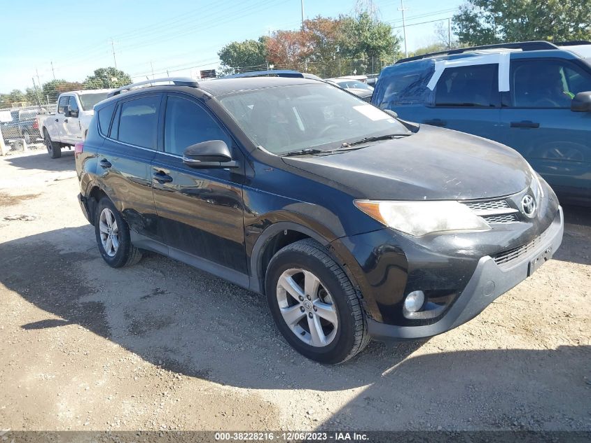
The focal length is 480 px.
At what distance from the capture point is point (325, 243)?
2.87 metres

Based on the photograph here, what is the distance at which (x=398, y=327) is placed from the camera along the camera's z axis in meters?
2.71

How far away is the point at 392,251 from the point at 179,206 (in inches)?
78.4

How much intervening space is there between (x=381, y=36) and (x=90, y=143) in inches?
1488

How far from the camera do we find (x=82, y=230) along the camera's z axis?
271 inches

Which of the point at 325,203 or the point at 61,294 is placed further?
the point at 61,294

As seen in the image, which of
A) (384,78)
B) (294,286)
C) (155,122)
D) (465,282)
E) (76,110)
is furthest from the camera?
(76,110)

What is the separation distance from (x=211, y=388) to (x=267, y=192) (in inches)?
51.2

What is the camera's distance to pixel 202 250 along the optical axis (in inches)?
153

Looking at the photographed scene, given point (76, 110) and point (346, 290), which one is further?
point (76, 110)

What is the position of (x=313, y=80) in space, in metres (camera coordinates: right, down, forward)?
(0.17, -1.35, 4.62)

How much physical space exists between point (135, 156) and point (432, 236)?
2.92 m

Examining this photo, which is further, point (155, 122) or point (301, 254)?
point (155, 122)

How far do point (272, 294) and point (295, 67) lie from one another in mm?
38941

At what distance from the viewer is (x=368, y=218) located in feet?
8.93

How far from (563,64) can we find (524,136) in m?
0.86

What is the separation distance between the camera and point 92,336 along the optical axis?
384cm

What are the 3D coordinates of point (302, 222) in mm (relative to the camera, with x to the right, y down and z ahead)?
(41, 4, 2973)

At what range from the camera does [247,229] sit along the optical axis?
337 centimetres

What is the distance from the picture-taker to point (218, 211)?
356cm

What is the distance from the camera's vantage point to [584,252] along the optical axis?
4533 mm

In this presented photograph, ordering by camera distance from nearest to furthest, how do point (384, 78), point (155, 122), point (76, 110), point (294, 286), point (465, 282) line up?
point (465, 282) → point (294, 286) → point (155, 122) → point (384, 78) → point (76, 110)

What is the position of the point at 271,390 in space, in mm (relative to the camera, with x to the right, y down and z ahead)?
(-148, 1039, 2971)
